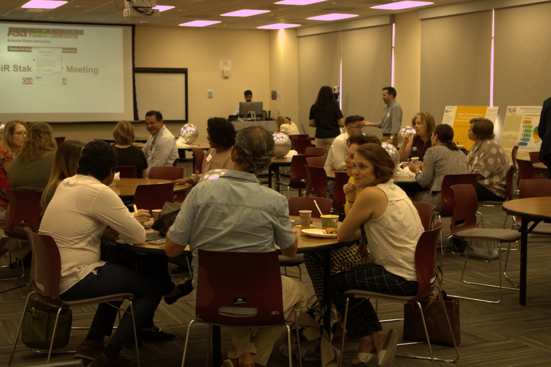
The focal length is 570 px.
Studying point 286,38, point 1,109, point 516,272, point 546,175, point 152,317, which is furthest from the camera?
point 286,38

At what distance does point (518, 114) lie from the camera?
31.6 ft

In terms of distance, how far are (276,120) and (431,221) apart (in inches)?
294

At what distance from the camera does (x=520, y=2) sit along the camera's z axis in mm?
9445

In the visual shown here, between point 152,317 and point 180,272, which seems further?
point 180,272

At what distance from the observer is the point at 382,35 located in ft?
40.3

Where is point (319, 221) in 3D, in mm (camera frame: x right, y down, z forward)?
(270, 234, 3459)

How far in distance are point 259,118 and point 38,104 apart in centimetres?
514

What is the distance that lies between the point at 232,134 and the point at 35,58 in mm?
10089

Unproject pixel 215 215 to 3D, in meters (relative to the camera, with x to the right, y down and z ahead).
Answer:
(-0.26, 0.14, 2.42)

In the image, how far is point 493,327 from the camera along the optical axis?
3.72 meters

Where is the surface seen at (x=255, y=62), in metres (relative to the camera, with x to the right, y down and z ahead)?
(-0.57, -3.35, 15.69)

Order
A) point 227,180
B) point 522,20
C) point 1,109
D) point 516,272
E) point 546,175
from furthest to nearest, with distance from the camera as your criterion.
point 1,109 > point 522,20 > point 546,175 > point 516,272 > point 227,180

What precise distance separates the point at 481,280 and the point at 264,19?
32.3 feet

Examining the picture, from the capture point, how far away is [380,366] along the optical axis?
2.85 metres

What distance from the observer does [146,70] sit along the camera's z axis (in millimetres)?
14328

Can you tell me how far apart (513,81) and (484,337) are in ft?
24.0

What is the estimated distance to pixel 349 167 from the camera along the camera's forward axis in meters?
3.88

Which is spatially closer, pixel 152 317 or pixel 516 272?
pixel 152 317

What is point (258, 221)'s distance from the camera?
2441 mm

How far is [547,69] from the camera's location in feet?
30.1

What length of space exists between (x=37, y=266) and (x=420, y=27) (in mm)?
10343
